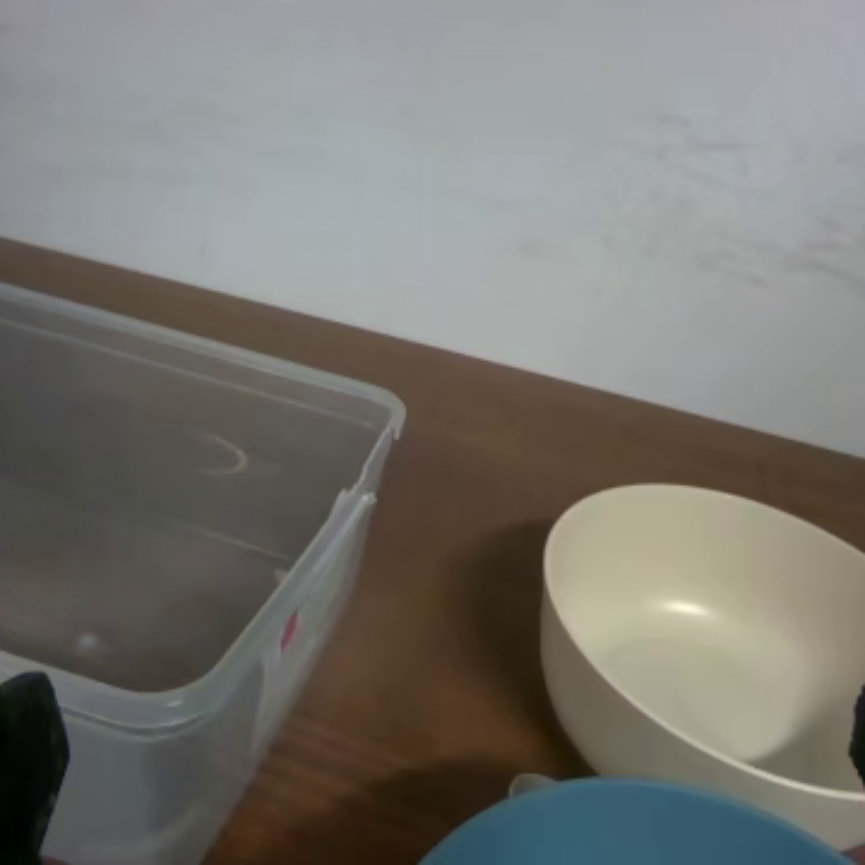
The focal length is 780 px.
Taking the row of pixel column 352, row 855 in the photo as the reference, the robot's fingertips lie above it.
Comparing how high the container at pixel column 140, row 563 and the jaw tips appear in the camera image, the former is higher.
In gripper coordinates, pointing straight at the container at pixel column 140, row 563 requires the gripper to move down.
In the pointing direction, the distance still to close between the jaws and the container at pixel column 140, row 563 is 9 inches.
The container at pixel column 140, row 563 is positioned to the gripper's left.
